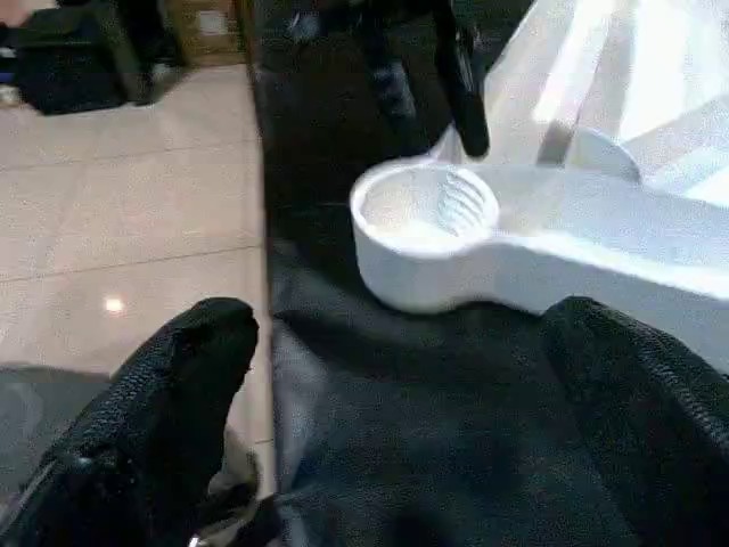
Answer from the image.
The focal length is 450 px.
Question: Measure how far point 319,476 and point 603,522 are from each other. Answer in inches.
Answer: 4.0 in

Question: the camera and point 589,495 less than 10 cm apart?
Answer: no

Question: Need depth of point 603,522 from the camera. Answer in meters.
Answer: 0.156 m

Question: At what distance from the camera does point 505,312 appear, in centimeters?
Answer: 22.0 cm

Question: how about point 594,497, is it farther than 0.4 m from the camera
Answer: no

